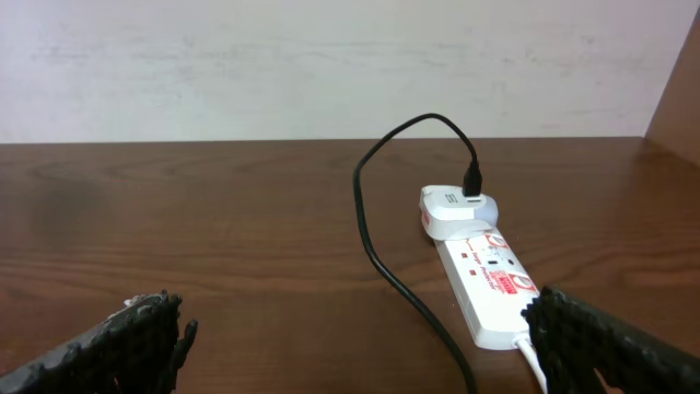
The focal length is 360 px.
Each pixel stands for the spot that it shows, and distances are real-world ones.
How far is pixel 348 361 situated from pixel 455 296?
113mm

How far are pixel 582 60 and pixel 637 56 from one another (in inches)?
3.38

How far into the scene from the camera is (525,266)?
34.5 cm

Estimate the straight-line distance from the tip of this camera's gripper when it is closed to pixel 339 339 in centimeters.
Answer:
19.6

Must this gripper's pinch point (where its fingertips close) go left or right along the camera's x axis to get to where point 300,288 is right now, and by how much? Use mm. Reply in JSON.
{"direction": "left", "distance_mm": 42}

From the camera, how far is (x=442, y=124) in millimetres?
615

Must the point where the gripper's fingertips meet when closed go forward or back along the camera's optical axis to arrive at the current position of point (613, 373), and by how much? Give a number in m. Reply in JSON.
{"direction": "back", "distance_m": 0.029}

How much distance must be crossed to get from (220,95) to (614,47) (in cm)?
62.6

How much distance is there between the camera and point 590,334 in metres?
0.071

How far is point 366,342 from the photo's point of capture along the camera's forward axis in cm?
27.3

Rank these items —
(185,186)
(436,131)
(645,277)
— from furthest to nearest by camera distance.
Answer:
(436,131) > (185,186) > (645,277)

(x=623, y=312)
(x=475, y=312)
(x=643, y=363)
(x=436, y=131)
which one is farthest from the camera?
(x=436, y=131)

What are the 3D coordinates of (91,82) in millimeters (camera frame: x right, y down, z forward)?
(-397, -176, 547)

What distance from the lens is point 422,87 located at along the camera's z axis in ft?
1.891

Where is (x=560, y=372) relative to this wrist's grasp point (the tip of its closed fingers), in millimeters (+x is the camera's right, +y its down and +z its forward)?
(50, 7, -12)

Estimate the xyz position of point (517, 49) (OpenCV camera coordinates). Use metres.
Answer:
(0.267, -0.228, 0.551)

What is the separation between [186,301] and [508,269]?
11.05 inches

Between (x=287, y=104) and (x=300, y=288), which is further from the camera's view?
(x=287, y=104)

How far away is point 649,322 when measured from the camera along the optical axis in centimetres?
28.9

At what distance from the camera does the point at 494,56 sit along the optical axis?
0.555m

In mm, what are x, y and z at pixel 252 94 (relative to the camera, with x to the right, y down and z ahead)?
(-152, -161, 568)

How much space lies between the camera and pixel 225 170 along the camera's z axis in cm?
51.6

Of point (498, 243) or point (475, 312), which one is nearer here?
point (475, 312)

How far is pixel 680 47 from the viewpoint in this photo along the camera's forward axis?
553mm

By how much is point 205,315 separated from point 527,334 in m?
0.252

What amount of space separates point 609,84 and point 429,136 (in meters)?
0.304

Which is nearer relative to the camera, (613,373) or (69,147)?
(613,373)
